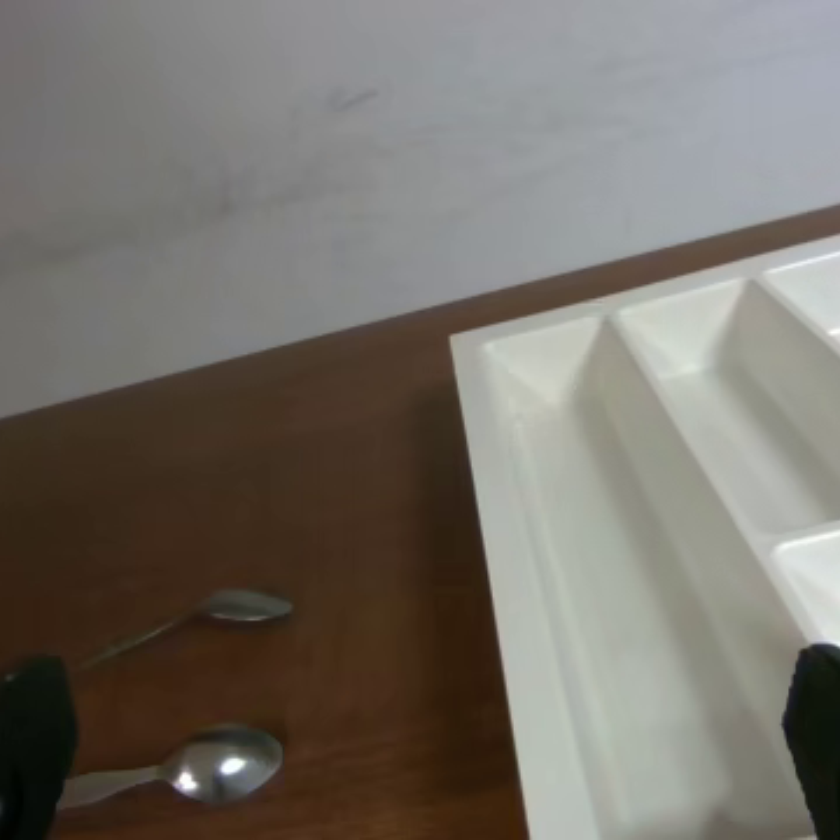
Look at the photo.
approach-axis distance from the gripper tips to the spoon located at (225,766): 127 millimetres.
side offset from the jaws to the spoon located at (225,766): Left: 79 millimetres.
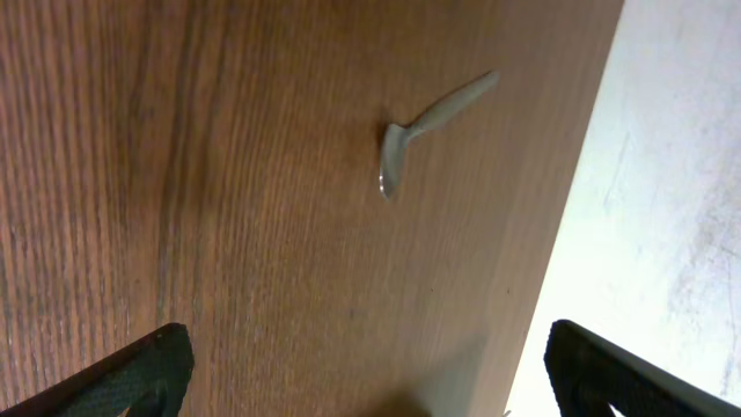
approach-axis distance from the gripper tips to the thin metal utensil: 109 millimetres.
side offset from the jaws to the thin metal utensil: Right: 13 millimetres.
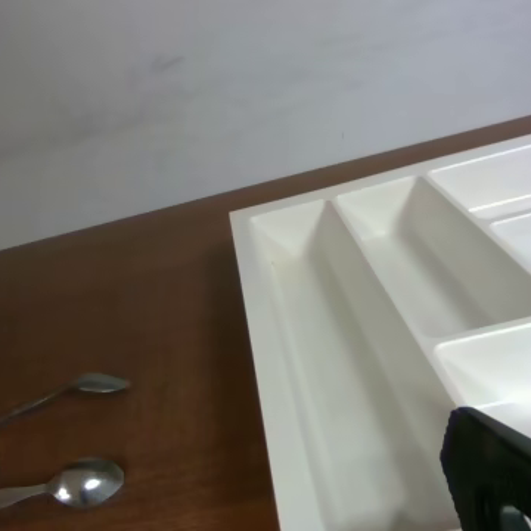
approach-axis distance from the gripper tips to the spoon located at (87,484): 125 millimetres.
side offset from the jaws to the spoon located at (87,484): Left: 79 millimetres.
